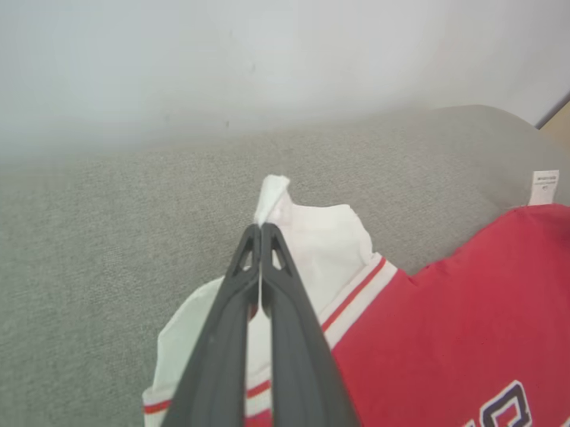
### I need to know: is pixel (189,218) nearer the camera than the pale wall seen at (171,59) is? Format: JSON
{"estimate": true}

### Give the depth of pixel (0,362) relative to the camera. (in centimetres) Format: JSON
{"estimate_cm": 11.4}

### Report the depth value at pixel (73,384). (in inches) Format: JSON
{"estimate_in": 4.6}

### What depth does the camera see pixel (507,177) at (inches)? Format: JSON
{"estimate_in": 14.8}

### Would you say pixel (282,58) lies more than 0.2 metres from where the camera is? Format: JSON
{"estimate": true}

